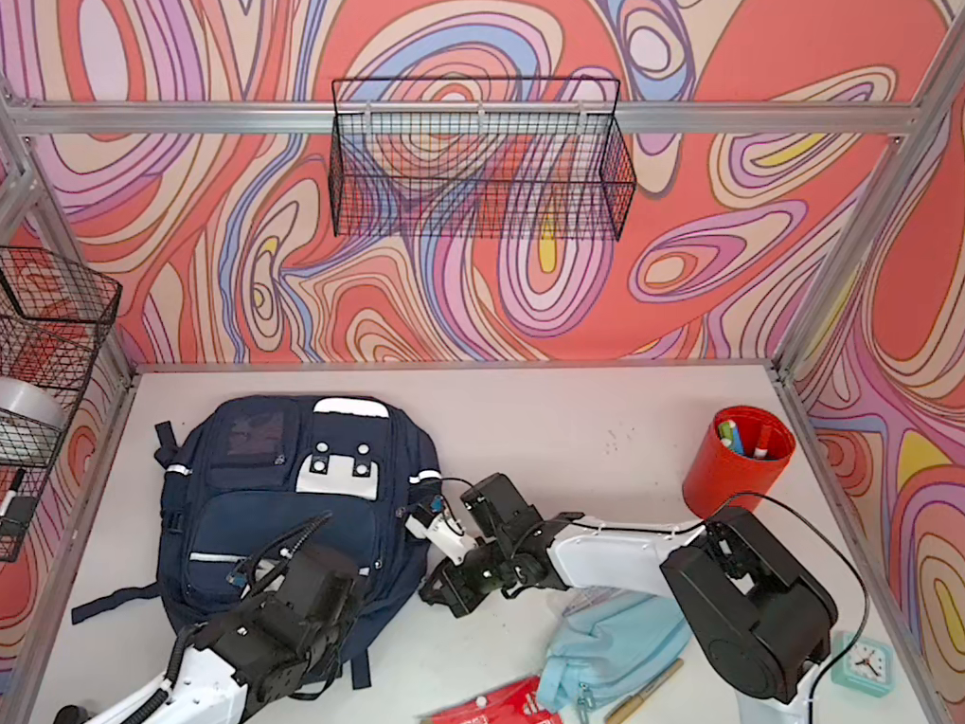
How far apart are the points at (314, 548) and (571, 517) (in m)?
0.278
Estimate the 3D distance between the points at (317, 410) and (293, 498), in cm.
16.6
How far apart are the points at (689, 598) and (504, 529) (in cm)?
27.2
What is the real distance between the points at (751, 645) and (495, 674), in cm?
42.1
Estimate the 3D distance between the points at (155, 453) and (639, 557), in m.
0.768
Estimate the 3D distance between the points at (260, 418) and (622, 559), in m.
0.615
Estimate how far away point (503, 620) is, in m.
0.929
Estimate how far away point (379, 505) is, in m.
0.946
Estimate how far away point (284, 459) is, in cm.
98.1
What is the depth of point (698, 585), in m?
0.532
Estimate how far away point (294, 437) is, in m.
1.020
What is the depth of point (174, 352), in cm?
125.4
